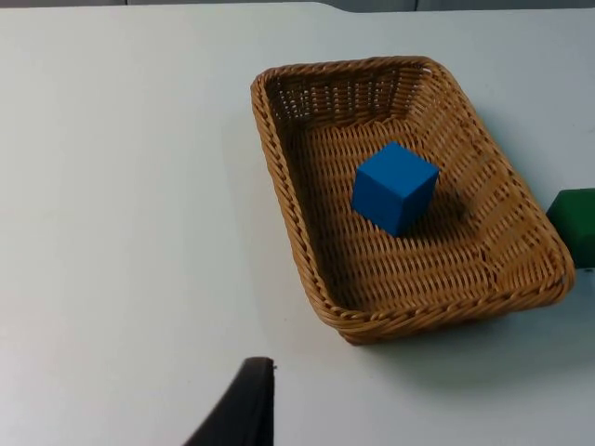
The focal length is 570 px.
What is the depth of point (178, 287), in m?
0.468
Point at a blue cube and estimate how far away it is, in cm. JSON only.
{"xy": [394, 187], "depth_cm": 46.4}
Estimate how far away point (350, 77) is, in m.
0.570
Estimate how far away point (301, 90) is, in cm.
56.8
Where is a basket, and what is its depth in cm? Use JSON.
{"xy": [279, 177], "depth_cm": 46.4}
